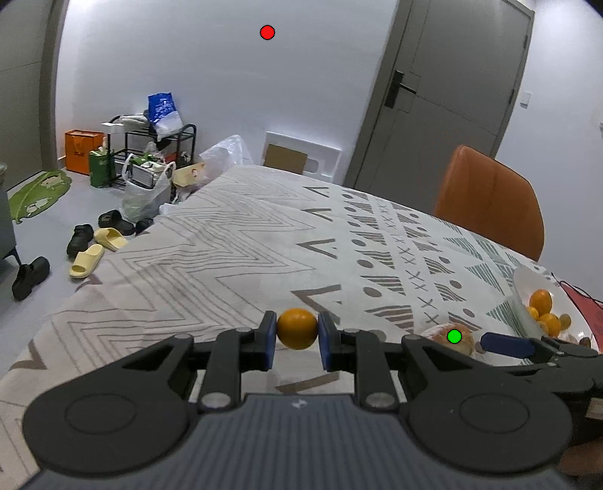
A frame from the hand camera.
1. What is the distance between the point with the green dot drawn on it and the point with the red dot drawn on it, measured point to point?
170.5 cm.
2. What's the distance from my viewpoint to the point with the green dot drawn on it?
21.0 cm.
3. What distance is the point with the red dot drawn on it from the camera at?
123.7 cm.
